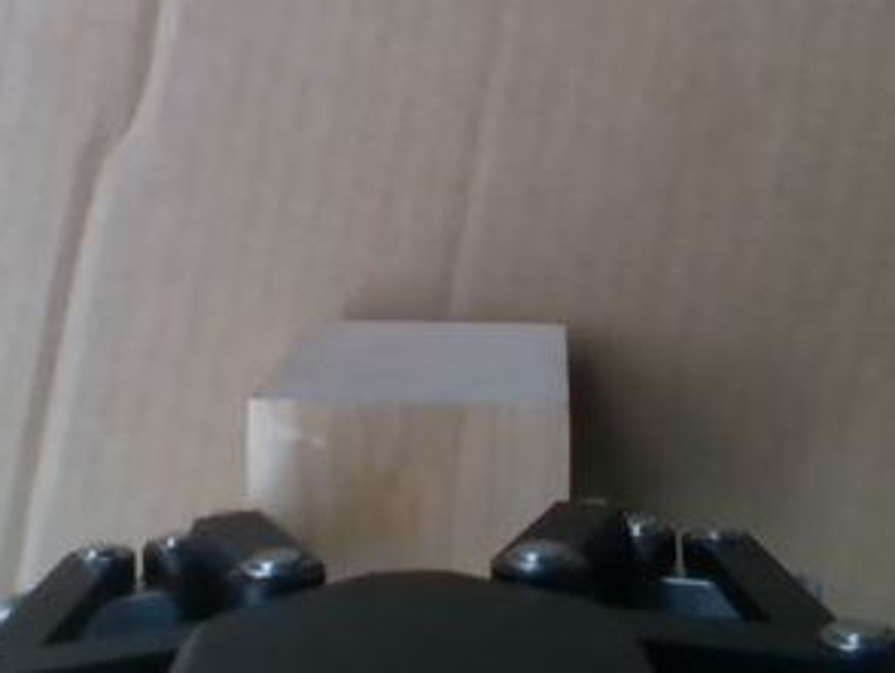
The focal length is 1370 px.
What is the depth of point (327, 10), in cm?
31.4
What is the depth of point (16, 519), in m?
0.318
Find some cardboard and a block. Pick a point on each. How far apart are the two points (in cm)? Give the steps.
Cardboard: at (53, 77), depth ≈ 31.6 cm
Block: at (412, 412), depth ≈ 18.6 cm
Offset in the image plane ≈ 9.9 cm
Depth offset = 31.6 − 18.6 = 13.0 cm
Straight-line distance = √(offset in the image plane² + depth offset²) = √(9.9² + 13.0²) = 16.3 cm
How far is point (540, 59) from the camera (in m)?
0.311
